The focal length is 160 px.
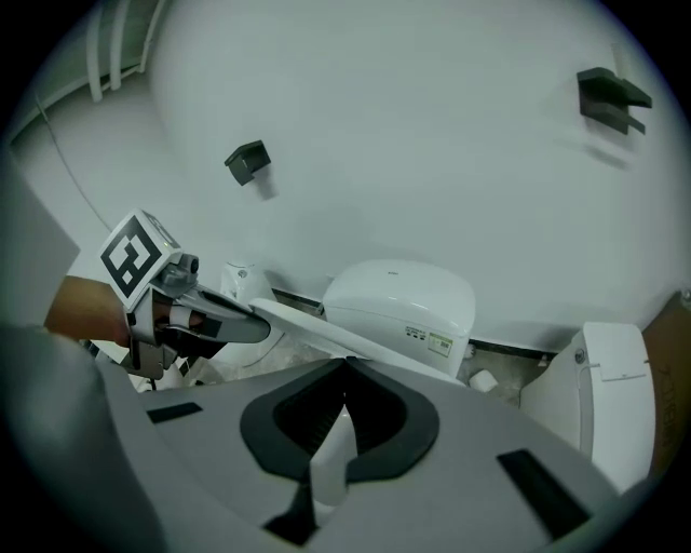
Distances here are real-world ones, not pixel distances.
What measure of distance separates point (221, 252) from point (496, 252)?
1867 mm

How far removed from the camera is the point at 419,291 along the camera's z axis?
318mm

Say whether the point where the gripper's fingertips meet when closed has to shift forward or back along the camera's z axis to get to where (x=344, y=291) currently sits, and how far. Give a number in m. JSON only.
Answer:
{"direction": "forward", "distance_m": 0.290}

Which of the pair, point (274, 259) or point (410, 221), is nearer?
point (410, 221)

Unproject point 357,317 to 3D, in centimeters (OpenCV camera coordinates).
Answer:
(2.6, 9.4, 40.3)

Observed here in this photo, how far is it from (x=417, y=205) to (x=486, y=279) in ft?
1.15

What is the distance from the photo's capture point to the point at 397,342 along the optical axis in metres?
0.39

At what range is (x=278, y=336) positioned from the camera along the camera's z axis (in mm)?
1112

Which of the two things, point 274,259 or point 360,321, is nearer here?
point 360,321

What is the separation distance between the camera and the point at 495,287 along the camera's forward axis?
46.4 centimetres

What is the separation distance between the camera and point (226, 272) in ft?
2.97

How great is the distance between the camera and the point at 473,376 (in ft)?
1.90

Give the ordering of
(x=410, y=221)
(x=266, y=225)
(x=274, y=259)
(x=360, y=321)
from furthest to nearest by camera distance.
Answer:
1. (x=274, y=259)
2. (x=266, y=225)
3. (x=410, y=221)
4. (x=360, y=321)

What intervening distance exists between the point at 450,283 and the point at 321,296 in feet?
3.00

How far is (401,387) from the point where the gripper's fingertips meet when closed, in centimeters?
5.1

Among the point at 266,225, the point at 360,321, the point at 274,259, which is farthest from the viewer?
the point at 274,259

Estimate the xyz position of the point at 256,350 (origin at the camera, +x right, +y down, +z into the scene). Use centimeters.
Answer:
(-62.3, 48.5, 98.6)

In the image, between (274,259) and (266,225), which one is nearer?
(266,225)

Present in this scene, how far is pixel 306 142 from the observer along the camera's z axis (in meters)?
0.42

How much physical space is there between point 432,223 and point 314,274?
0.70 meters

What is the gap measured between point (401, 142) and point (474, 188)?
21.9cm

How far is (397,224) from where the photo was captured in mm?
503

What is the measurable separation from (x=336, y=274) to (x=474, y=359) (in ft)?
2.83

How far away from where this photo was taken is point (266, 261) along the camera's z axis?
3.828ft

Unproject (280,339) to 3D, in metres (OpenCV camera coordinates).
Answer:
(-0.502, 0.449, 1.133)

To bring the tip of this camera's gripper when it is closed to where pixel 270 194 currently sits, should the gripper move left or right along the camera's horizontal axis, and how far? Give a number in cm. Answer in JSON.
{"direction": "left", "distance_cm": 34.7}

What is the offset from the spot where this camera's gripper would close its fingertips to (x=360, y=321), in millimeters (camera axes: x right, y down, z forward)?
(39, 53, 302)
